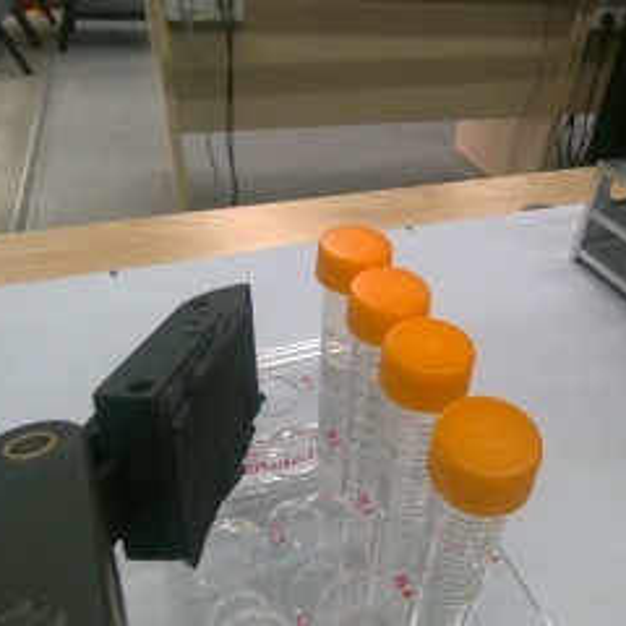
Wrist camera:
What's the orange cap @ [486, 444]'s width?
0.020 m.
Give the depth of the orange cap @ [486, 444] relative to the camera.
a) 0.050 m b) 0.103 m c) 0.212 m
b) 0.103 m
